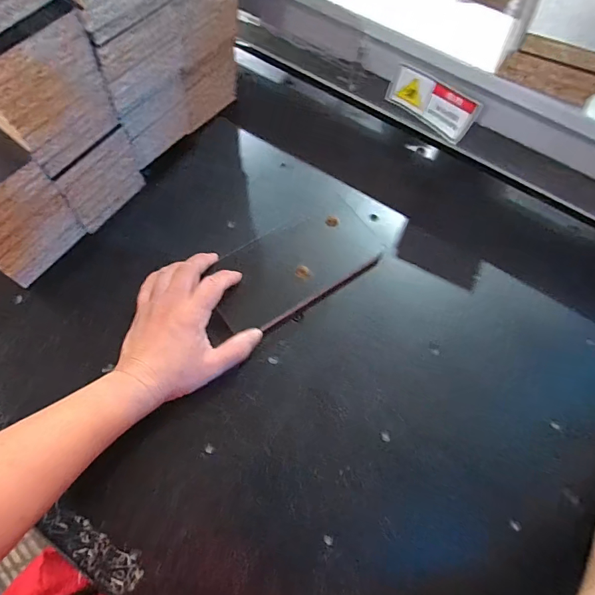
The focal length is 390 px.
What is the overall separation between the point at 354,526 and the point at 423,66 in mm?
473

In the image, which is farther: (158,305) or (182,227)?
(182,227)

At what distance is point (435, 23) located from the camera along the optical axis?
465 millimetres

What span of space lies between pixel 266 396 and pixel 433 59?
1.303 ft

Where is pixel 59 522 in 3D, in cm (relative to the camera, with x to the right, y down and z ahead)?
(-21.0, 19.8, 32.0)

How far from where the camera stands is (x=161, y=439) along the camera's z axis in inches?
13.92

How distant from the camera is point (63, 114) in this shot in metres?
0.333

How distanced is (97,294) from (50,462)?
0.629 ft

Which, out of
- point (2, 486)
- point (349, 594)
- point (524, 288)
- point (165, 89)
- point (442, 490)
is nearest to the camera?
point (2, 486)

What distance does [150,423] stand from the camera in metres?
0.358

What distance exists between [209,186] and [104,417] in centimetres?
29.9

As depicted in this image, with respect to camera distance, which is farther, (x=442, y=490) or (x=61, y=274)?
(x=61, y=274)

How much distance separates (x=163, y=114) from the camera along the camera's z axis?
0.435 meters

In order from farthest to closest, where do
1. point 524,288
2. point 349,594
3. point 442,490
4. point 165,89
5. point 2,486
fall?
point 524,288, point 165,89, point 442,490, point 349,594, point 2,486

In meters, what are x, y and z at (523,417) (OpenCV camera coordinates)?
(0.219, 0.119, 0.407)

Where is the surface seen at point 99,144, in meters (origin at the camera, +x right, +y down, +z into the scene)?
(-0.198, -0.151, 0.381)

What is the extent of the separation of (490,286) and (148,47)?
1.389 ft

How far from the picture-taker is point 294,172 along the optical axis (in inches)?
19.71

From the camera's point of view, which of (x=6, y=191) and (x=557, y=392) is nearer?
(x=6, y=191)

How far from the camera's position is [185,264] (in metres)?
0.395

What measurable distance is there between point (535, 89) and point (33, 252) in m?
0.530

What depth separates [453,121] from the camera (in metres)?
0.465

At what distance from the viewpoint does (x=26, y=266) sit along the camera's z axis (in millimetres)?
390
